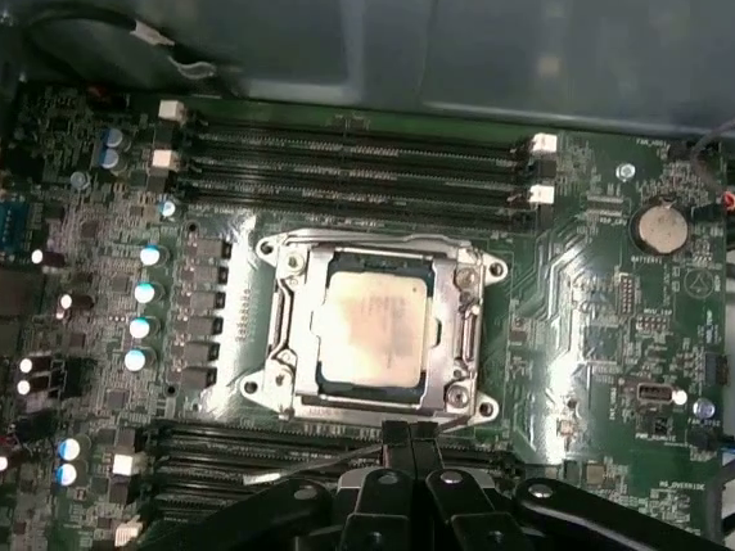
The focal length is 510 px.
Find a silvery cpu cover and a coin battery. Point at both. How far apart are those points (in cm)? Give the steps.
Silvery cpu cover: at (452, 320), depth: about 20.0 cm
Coin battery: at (658, 227), depth: about 20.5 cm
Offset in the image plane: about 9.2 cm
Depth offset = 20.5 - 20.0 = 0.5 cm
Straight-line distance = sqrt(offset in the image plane^2 + depth offset^2) = sqrt(9.2^2 + 0.5^2) = 9.2 cm
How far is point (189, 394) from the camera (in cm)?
20.2
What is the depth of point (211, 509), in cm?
19.7
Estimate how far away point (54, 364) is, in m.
0.19
